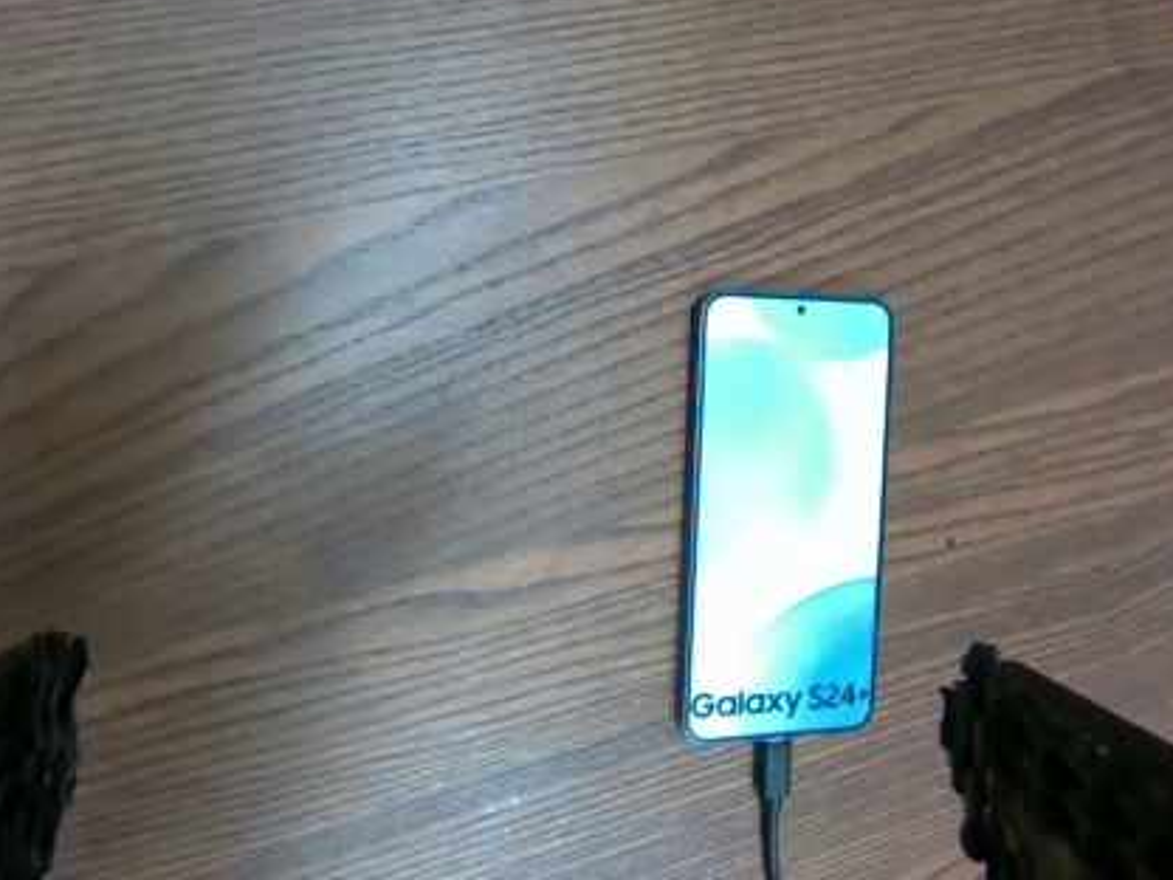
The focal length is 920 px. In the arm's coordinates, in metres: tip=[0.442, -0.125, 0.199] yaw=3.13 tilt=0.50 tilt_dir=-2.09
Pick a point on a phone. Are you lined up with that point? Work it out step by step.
Phone: pixel (793, 348)
Where the gripper would land: (360, 464)
Offset right in the image ≈ 0.148 m
Offset up in the image ≈ 0.040 m
Image right, in the arm's axes = (cos(yaw), sin(yaw)) = (cos(3.13), sin(3.13)) = (-1.000, 0.012)
Image up, in the arm's axes = (-sin(yaw), cos(yaw)) = (-0.012, -1.000)
Move = offset right × image right + offset up × image up = 0.148 × (-1.000, 0.012) + 0.040 × (-0.012, -1.000) = (-0.148, -0.038) m
Target = tip + move = (0.442, -0.125) + (-0.148, -0.038) = (0.294, -0.163) m
Length of the move = √((-0.148)² + (-0.038)²) = 0.153 m
Lined up (within 0.02 m)? 0.153 ≥ 0.02, so no
